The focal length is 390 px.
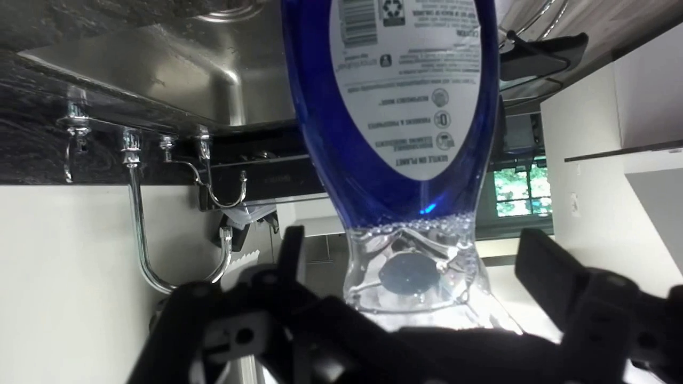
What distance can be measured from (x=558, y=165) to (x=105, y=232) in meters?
5.435

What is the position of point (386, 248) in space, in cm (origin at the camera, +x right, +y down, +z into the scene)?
(2.1, 2.6, 18.6)

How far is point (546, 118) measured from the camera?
208.45 inches

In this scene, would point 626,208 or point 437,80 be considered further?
point 626,208

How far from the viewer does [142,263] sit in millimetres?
620

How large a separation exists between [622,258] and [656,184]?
893 millimetres

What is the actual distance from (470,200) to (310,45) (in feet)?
0.354

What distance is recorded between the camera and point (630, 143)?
3.627m

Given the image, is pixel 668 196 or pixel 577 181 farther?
pixel 577 181

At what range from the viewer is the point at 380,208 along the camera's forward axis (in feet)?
0.604

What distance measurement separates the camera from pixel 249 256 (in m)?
0.868

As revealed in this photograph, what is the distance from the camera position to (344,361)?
0.081 metres

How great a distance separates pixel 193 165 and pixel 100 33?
51.2 cm

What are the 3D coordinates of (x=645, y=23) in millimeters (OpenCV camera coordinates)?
(2415, -1354, 3116)

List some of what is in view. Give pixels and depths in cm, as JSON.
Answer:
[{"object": "white oval back label", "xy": [408, 106], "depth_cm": 17.7}]

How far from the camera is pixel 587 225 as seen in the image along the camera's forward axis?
14.672 feet

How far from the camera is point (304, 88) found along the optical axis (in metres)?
0.187

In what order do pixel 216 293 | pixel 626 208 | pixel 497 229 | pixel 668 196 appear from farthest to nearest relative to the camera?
pixel 497 229
pixel 626 208
pixel 668 196
pixel 216 293
